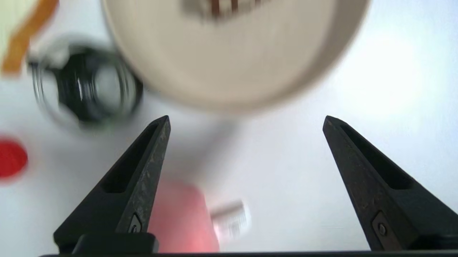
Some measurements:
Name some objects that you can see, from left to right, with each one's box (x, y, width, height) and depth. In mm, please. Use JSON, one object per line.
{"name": "brown object", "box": [1, 0, 58, 75], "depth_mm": 225}
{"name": "beige bowl", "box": [103, 0, 266, 113], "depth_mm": 216}

